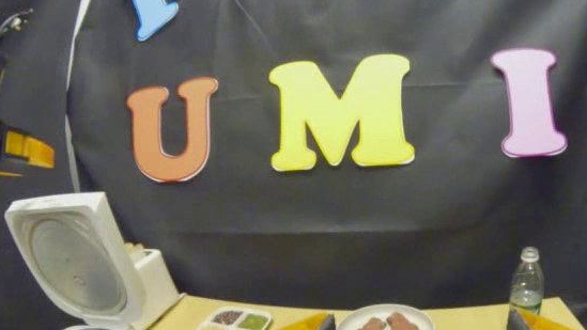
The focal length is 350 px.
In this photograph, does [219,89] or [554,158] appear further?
[219,89]

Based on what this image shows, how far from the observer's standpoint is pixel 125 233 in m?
1.048

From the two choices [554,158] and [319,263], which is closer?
[554,158]

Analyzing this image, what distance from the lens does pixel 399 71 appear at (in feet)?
2.612

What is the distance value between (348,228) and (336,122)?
29.8cm

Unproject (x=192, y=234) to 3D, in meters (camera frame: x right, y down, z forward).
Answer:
(-0.307, 0.217, 0.967)

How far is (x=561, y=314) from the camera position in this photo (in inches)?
18.91

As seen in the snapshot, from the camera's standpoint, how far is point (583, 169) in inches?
24.82

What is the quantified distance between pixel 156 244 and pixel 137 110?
0.455 m

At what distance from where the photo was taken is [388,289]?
2.640 feet

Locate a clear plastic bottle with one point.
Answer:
[526, 282]

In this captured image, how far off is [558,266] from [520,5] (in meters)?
0.819

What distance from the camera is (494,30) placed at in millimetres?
705

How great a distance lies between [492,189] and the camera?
0.714 meters

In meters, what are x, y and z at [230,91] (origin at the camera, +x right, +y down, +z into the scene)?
(-0.183, -0.223, 0.917)

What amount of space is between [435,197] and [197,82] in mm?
738

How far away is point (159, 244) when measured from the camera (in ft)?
3.307
